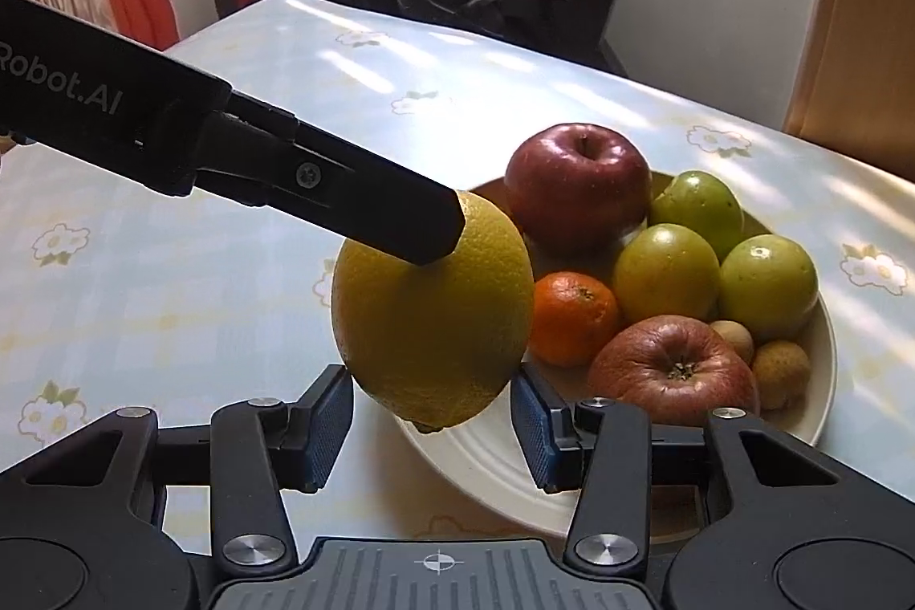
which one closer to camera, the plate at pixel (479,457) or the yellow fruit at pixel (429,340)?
yellow fruit
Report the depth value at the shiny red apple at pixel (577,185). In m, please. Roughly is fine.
0.25
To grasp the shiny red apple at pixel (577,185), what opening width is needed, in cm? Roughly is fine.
7
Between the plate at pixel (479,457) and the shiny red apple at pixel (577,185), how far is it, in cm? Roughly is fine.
12
